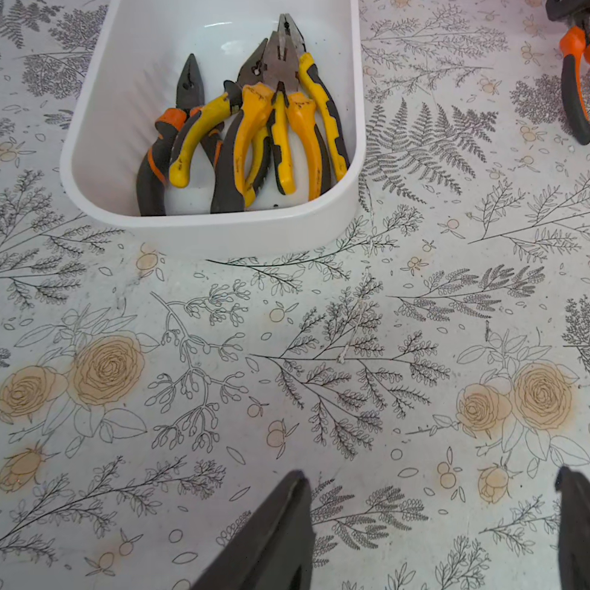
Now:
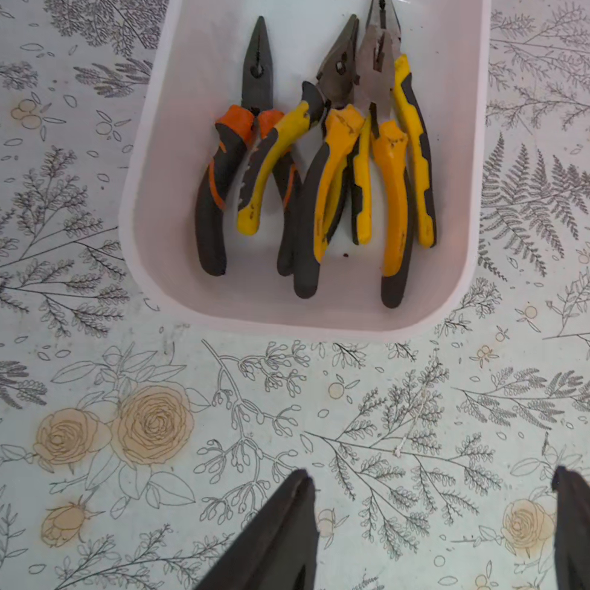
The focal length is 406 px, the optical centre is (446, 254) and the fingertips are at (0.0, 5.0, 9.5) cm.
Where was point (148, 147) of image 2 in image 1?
[79, 132]
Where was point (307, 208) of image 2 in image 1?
[226, 153]
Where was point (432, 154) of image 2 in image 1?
[340, 114]
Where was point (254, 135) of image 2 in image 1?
[186, 125]
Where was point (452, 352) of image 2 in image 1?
[383, 267]
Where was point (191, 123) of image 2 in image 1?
[138, 128]
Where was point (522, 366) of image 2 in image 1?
[453, 268]
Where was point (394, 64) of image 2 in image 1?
[298, 57]
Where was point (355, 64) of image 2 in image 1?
[264, 60]
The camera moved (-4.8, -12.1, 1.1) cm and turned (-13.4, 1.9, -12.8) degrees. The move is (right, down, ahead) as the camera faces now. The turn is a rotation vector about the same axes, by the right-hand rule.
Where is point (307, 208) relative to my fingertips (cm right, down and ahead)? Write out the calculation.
Match in image 1: (226, 153)
Lens distortion: small
With the camera's turn undone = (226, 153) rotated by (13.4, -1.9, 12.8) degrees = (226, -15)
Disparity in y = -15 - 208 = -223 px
Pixels from centre = -15 - 254 = -269 px
Depth = (focal length · move down - pixels from centre · move ahead) / disparity = (406 · (-12.1) - (-269) · 1.1) / (-223) = (-4912.6 - (-295.9)) / (-223) = -4616.7 / (-223) = 20.7 cm
Right of the camera = (x - centre x) · depth / focal length = (307 - 446) · 20.7 / 406 = -7.1 cm
Down from the camera = (y - centre y) · depth / focal length = (208 - 254) · 20.7 / 406 = -2.3 cm
From the fingertips = (right, down, depth) - fingertips = (-7.1, -2.3, 20.7) - (0.0, 5.0, 9.5) = (-7.1, -7.3, 11.2) cm
Would closing now pinch that exact spot? no
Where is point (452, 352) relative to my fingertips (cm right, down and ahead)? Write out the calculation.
Match in image 1: (383, 267)
Lens distortion: small
With the camera's turn undone = (383, 267) rotated by (13.4, -1.9, 12.8) degrees = (377, 155)
Disparity in y = 155 - 352 = -197 px
Pixels from centre = 155 - 254 = -99 px
Depth = (focal length · move down - pixels from centre · move ahead) / disparity = (406 · (-12.1) - (-99) · 1.1) / (-197) = (-4912.6 - (-108.9)) / (-197) = -4803.7 / (-197) = 24.4 cm
Right of the camera ≈ 0.4 cm
Down from the camera ≈ 5.5 cm
From the fingertips = (right, down, depth) - fingertips = (0.4, 5.5, 24.4) - (0.0, 5.0, 9.5) = (0.4, 0.5, 14.9) cm
Would closing now pinch that exact spot? no
